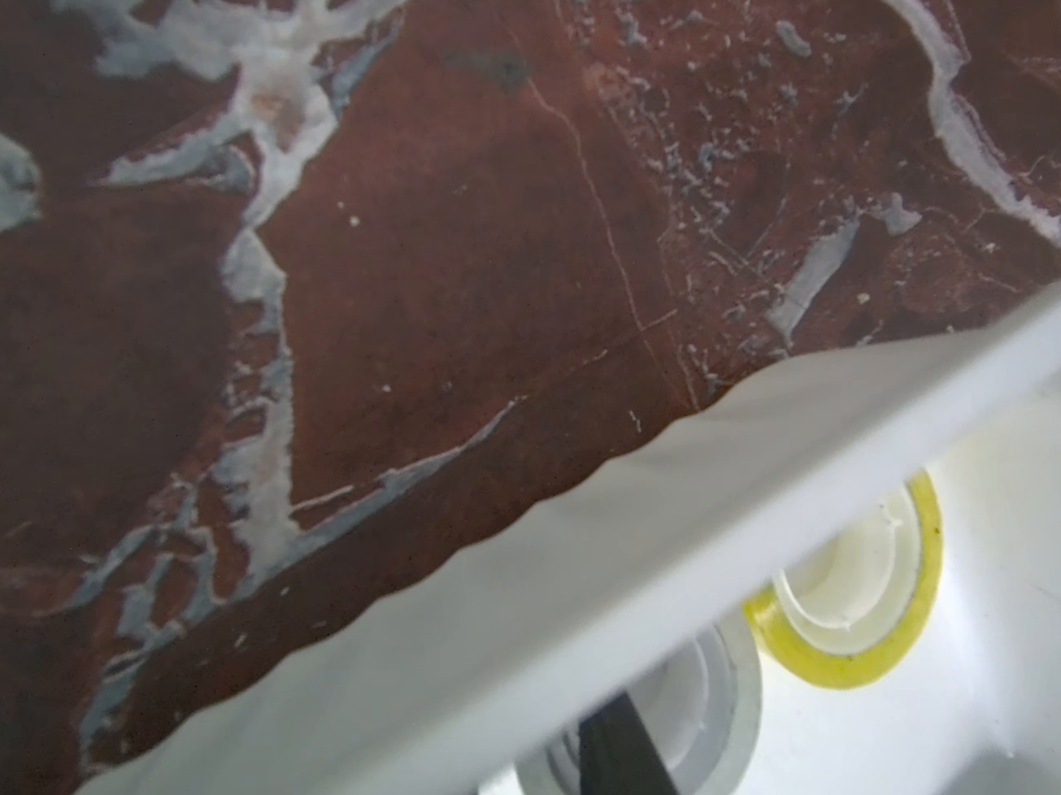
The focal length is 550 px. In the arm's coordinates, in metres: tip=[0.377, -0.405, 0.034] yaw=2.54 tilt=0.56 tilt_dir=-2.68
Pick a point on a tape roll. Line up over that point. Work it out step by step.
Tape roll: pixel (841, 671)
Going straight down, the gripper lands at: (507, 648)
Gap right in the picture ≈ 0.060 m
Gap up in the picture ≈ -0.003 m
Picture right, in the arm's axes = (cos(yaw), sin(yaw)) = (cos(2.54), sin(2.54)) = (-0.824, 0.566)
Picture up, in the arm's axes = (-sin(yaw), cos(yaw)) = (-0.566, -0.824)
Move = gap right * picture right + gap up * picture up = 0.060 * (-0.824, 0.566) + (-0.003) * (-0.566, -0.824) = (-0.048, 0.036) m
Goal = tip + move = (0.377, -0.405) + (-0.048, 0.036) = (0.329, -0.369) m
Length of the move = sqrt((-0.048)^2 + 0.036^2) = 0.060 m
Lined up before moving (within 0.02 m)? 0.060 >= 0.02, so no
